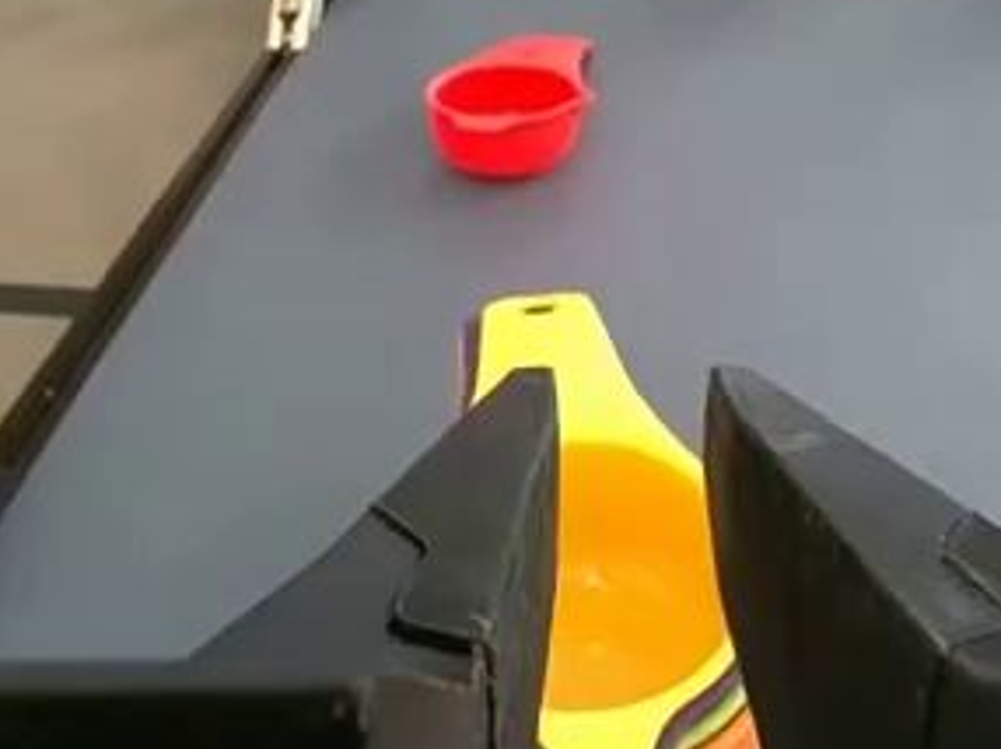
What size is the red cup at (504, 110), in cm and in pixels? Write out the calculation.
Physical size ≈ 6.4 cm
Endpoints: (427, 121), (593, 98)
Apparent size = √((593 − 427)² + (121 − 98)²) = 168 px
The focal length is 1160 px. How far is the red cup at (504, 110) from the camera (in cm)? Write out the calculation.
Depth = focal length × physical size / apparent size = 1160 × 6.4 / 168 = 44.2 cm
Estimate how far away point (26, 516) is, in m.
0.326
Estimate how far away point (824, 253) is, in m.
0.406
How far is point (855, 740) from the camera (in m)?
0.074
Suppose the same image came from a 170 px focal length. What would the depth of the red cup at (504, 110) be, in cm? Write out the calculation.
Depth = focal length × physical size / apparent size = 170 × 6.4 / 168 = 6.5 cm
